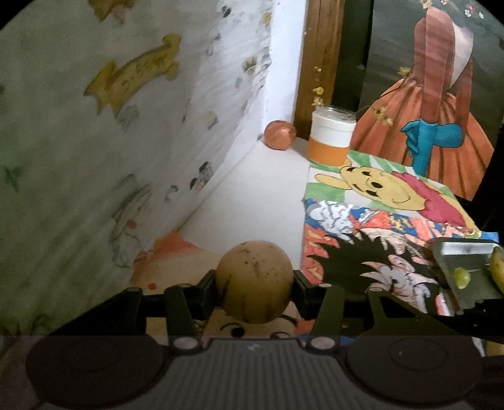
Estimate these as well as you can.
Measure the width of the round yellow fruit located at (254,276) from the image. Looks like 4.5 cm.
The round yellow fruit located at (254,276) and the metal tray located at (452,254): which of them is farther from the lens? The more distant is the metal tray.
